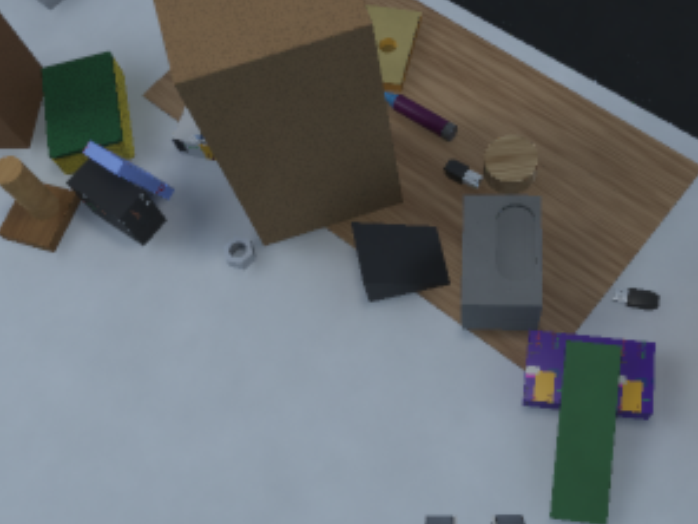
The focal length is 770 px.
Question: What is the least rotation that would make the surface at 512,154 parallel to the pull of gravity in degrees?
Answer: roughly 90°

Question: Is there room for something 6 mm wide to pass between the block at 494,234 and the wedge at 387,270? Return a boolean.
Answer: true

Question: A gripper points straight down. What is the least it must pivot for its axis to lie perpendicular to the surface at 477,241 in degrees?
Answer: roughly 0°

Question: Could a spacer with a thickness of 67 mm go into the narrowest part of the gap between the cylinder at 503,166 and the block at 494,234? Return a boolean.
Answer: false

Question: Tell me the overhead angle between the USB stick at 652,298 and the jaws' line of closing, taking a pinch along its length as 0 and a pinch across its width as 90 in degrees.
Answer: roughly 13°

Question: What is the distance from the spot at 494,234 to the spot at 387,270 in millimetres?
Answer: roughly 98 mm

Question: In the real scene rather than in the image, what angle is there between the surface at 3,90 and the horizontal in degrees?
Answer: roughly 90°

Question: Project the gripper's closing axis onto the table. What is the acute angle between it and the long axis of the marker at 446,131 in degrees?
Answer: roughly 37°

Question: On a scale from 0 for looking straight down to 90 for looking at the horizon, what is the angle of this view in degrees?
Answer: roughly 27°

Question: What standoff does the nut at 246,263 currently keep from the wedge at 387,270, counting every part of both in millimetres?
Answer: roughly 97 mm

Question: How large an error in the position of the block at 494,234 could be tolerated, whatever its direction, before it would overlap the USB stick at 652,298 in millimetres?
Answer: roughly 66 mm

